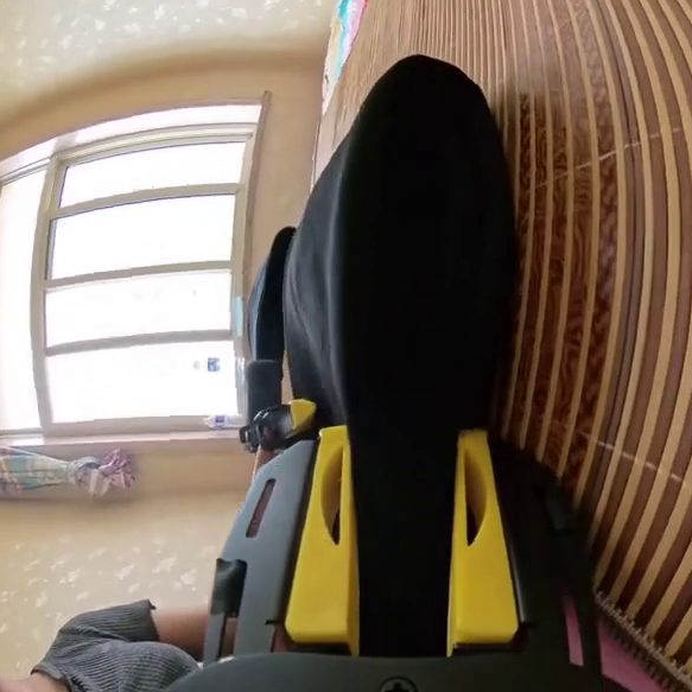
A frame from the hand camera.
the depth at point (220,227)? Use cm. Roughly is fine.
165
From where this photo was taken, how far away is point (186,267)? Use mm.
1618
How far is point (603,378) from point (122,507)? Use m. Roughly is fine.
1.85
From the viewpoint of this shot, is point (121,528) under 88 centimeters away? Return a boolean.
false
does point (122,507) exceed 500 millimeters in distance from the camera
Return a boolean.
true
